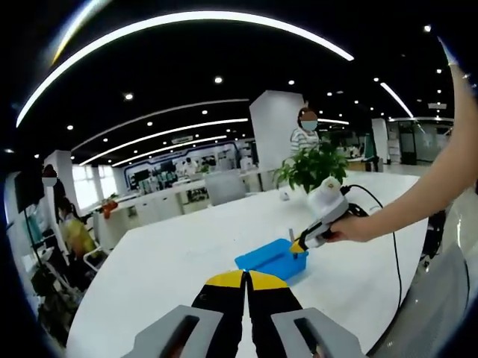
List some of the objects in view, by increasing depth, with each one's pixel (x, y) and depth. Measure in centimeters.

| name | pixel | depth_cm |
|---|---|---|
| blue plastic tray | [275, 258] | 44.9 |
| green potted plant | [308, 168] | 67.8 |
| gray office chair | [222, 187] | 185.7 |

